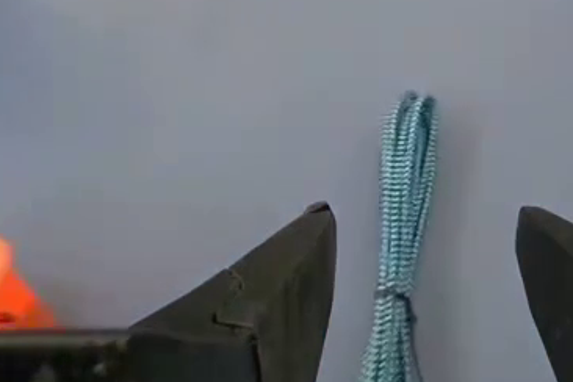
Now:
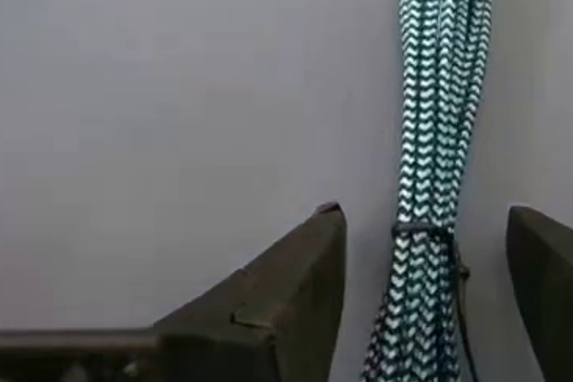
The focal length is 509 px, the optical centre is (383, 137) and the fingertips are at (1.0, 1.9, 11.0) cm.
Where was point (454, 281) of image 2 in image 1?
[410, 325]
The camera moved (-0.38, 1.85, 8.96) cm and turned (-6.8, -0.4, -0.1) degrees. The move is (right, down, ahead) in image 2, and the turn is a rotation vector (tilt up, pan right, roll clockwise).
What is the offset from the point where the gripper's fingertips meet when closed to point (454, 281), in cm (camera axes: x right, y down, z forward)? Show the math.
In image 1: (410, 325)
Lens distortion: small
Without the rotation = (410, 325) rotated by (6.8, 0.4, 0.1) degrees = (412, 259)
Parallax in x = 412 - 454 = -42 px
Pixels from centre = 412 - 383 = 29 px
Depth = (focal length * move right - pixels from centre * move ahead) / parallax = (509 * (-0.38) - 29 * 8.96) / (-42) = (-193.42 - 259.84) / (-42) = -453.26 / (-42) = 10.8 cm
Right of the camera = (x - centre x) * depth / focal length = (454 - 383) * 10.8 / 509 = 1.5 cm
Down from the camera = (y - centre y) * depth / focal length = (281 - 137) * 10.8 / 509 = 3.1 cm
Offset = (right, down, depth) - fingertips = (1.5, 3.1, 10.8) - (1.0, 1.9, 11.0) = (0.5, 1.2, -0.2) cm
Between the fingers? maybe
